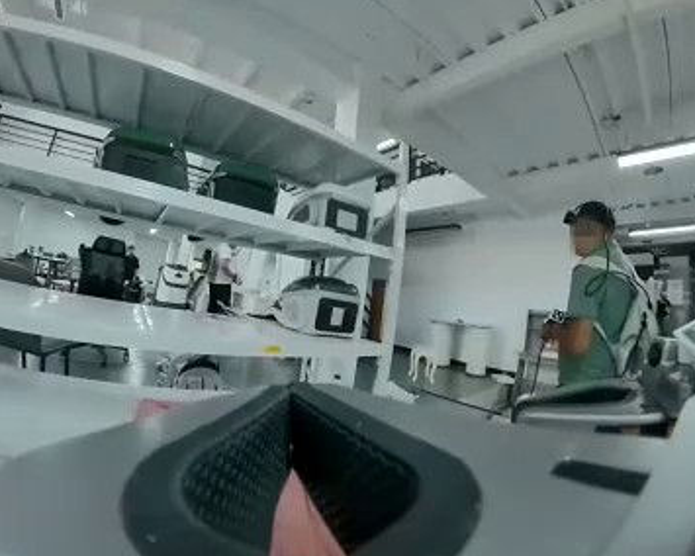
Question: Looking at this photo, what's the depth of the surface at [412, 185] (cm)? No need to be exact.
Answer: approximately 413 cm

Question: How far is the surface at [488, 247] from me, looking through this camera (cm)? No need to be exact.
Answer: approximately 438 cm

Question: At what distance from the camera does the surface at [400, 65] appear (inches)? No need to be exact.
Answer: approximately 71 in

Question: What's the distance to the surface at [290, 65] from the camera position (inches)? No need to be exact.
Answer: approximately 61 in

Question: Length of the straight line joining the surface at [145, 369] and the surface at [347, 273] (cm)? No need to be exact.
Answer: approximately 194 cm

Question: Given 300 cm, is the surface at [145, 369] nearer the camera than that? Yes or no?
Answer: yes

